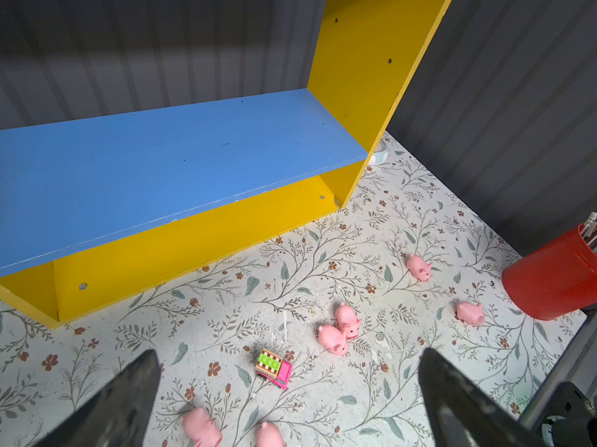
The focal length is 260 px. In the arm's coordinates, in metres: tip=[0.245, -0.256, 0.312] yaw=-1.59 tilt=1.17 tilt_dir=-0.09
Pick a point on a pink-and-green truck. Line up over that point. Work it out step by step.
Pink-and-green truck: pixel (275, 368)
Spot straight below the gripper: (246, 426)
Gap right in the image ~ 0.031 m
Gap up in the image ~ 0.054 m
Image right, in the arm's axes = (cos(yaw), sin(yaw)) = (cos(-1.59), sin(-1.59)) = (-0.019, -1.000)
Image up, in the arm's axes = (-sin(yaw), cos(yaw)) = (1.000, -0.019)
Move = gap right * image right + gap up * image up = 0.031 * (-0.019, -1.000) + 0.054 * (1.000, -0.019) = (0.053, -0.032) m
Target = tip + move = (0.245, -0.256) + (0.053, -0.032) = (0.298, -0.288) m
Length of the move = sqrt(0.053**2 + (-0.032)**2) = 0.062 m
Lined up before moving (within 0.02 m)? 0.062 >= 0.02, so no
